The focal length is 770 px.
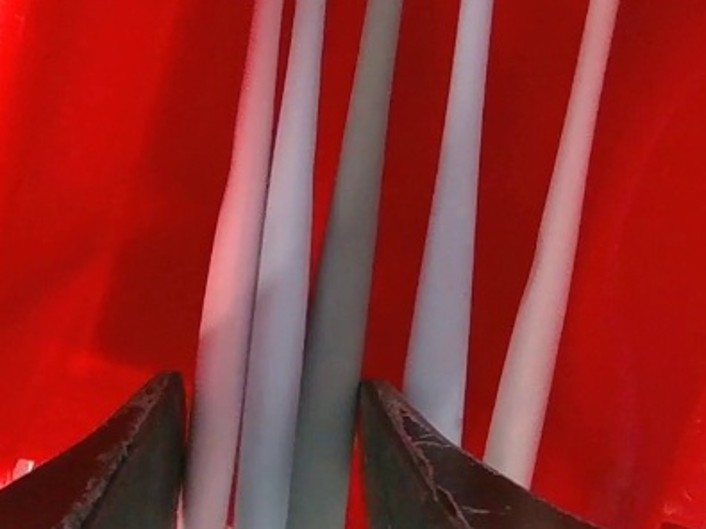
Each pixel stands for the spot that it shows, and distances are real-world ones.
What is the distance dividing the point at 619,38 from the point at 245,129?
0.076 m

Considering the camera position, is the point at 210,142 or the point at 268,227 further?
the point at 210,142

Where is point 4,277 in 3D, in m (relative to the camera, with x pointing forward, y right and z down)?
(0.113, -0.053, 0.002)

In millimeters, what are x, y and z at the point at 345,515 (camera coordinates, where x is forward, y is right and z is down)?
(147, -2, 49)

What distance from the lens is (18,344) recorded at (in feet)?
0.422

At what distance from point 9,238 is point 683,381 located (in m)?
0.102

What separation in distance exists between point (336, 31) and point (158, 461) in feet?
0.332

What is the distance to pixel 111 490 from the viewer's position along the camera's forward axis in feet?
0.286

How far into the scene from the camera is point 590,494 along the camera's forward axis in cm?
13.1

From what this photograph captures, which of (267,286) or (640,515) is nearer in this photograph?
(640,515)

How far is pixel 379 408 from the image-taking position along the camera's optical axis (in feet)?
0.407

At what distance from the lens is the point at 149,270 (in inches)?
7.09

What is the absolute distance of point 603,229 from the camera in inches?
5.93

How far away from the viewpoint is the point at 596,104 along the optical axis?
155 mm

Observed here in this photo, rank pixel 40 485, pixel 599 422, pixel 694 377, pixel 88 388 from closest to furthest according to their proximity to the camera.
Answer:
pixel 40 485 → pixel 694 377 → pixel 599 422 → pixel 88 388

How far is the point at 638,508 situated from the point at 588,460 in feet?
0.058

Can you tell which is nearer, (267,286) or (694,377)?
(694,377)

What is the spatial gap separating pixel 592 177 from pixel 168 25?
0.305ft

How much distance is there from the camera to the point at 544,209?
0.154 metres

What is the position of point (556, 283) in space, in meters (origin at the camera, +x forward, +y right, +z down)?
(0.148, 0.037, 0.004)

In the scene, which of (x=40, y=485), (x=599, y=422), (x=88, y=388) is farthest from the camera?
(x=88, y=388)

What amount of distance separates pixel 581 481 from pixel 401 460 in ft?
0.158

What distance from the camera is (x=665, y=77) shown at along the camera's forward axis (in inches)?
6.04
